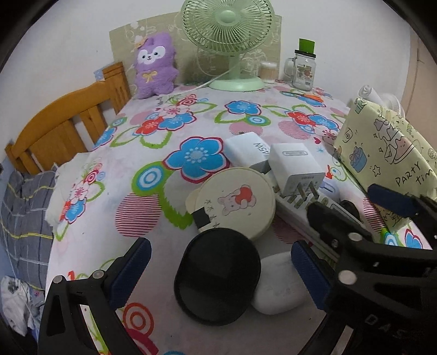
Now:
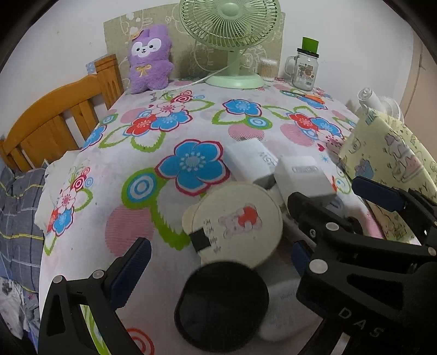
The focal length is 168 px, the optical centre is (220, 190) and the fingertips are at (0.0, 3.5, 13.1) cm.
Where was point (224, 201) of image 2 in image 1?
[223, 183]
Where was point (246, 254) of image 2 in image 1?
[241, 228]
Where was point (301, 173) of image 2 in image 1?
[292, 157]
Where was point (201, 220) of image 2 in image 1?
[203, 200]
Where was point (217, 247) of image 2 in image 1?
[216, 223]
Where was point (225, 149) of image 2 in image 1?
[225, 142]
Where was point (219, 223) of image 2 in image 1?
[218, 202]
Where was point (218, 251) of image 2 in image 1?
[217, 226]
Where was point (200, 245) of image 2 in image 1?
[201, 222]
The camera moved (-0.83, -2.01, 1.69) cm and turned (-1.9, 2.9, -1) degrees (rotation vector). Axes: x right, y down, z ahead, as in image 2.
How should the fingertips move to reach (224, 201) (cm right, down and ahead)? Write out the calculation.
Same point in image 1: (223, 183)
Lens distortion: small
Corrected for the turn = (223, 183) rotated by (1.9, -2.9, 1) degrees = (215, 177)
Parallax in y = 177 - 201 = -24 px
Pixels from centre = 177 - 190 = -13 px
Depth = (focal length · move down - pixels from centre · move ahead) / parallax = (168 · (-2.01) - (-13) · 1.69) / (-24) = (-337.68 - (-21.97)) / (-24) = -315.71 / (-24) = 13.2 cm
Right of the camera = (x - centre x) · depth / focal length = (224 - 220) · 13.2 / 168 = 0.3 cm
Down from the camera = (y - centre y) · depth / focal length = (201 - 190) · 13.2 / 168 = 0.9 cm
Offset = (right, down, depth) - fingertips = (0.3, 0.9, 13.2) - (0.0, 3.5, 13.1) = (0.3, -2.6, 0.1) cm
Is that point where the fingertips would close? no
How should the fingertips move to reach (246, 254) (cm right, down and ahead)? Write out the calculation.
Same point in image 1: (241, 228)
Lens distortion: too large to triangulate
Estimated depth ≈ 11.3 cm
Right of the camera ≈ 1.9 cm
Down from the camera ≈ 4.6 cm
Offset = (right, down, depth) - fingertips = (1.9, 4.6, 11.3) - (0.0, 3.5, 13.1) = (1.9, 1.1, -1.8) cm
Is that point where the fingertips would close? yes
